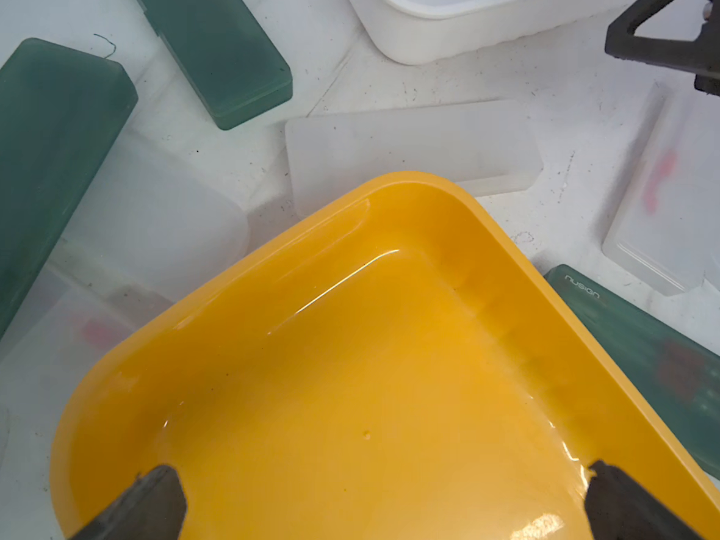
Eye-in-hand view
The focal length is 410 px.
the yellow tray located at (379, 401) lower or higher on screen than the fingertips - Higher.
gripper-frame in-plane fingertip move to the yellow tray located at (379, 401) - Left 0.9cm, down 11.2cm.
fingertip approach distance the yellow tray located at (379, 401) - 13.8cm.
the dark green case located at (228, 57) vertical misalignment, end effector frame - Up 7.3cm.
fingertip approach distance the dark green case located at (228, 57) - 28.5cm.
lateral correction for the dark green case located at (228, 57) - Left.
